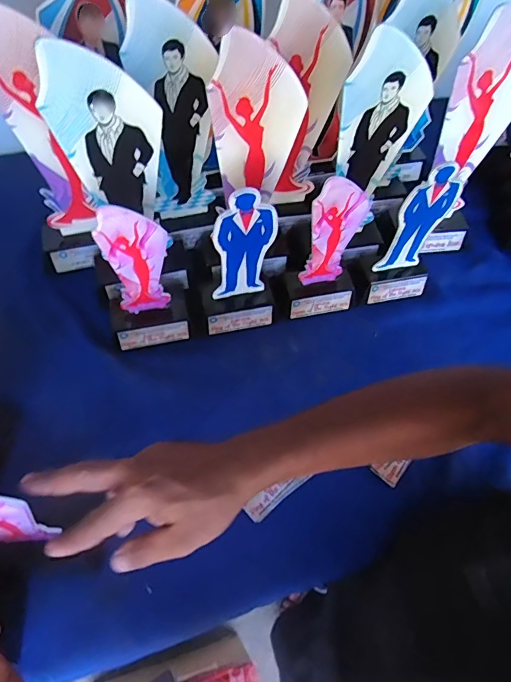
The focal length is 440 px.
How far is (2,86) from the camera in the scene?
1.308ft

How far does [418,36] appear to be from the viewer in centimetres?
47.7

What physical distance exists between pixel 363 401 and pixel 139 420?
0.25 metres

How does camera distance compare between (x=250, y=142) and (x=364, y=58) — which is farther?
(x=250, y=142)

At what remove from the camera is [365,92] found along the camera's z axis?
16.34 inches

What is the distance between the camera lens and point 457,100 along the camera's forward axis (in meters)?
0.46

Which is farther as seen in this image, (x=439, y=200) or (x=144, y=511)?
(x=439, y=200)

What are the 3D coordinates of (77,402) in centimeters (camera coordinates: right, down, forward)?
(-19.8, 6.8, 49.3)

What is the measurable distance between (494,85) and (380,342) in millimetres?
310

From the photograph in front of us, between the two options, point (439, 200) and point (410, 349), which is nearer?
point (439, 200)

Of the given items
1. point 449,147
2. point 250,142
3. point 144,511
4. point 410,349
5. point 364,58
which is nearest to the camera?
point 144,511

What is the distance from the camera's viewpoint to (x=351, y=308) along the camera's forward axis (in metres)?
0.58

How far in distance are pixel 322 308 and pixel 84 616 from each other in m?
0.41

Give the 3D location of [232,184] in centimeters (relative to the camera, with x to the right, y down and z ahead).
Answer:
(-2.6, -17.2, 47.7)

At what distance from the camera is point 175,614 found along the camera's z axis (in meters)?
0.41

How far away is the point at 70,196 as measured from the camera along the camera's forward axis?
0.52 m

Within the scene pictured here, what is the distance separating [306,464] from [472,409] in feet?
0.47

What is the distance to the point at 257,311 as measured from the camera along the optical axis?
53.9cm

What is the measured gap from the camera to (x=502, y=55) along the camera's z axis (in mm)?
449

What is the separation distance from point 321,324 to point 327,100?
0.866ft

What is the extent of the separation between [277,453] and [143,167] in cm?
30.1

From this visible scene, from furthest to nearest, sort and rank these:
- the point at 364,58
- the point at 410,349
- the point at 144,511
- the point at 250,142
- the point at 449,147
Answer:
the point at 410,349 → the point at 449,147 → the point at 250,142 → the point at 364,58 → the point at 144,511

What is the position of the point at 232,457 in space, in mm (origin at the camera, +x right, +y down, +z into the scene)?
(-18, 91, 348)
